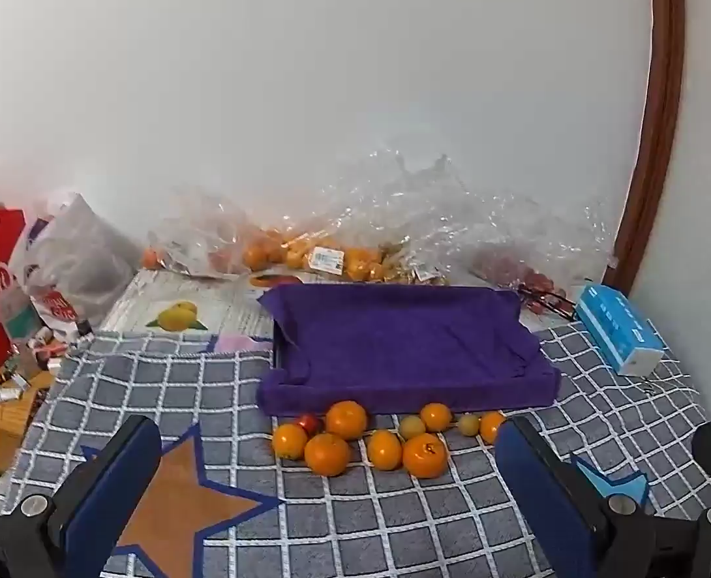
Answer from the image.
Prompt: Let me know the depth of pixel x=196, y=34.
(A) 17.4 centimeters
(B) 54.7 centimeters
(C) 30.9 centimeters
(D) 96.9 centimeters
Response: B

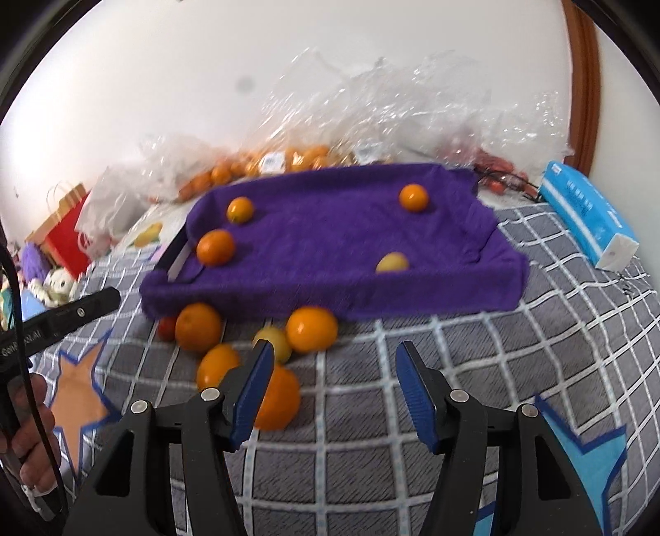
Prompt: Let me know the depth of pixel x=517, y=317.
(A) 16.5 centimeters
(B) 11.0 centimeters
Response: A

